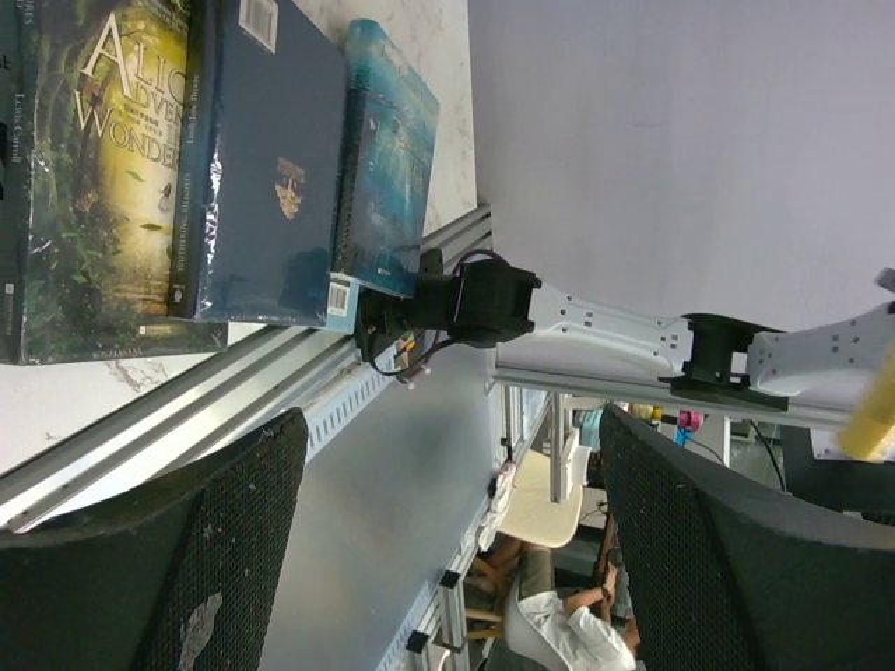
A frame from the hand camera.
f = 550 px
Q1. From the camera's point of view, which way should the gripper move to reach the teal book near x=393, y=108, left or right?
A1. left

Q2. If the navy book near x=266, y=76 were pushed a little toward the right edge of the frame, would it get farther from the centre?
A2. no

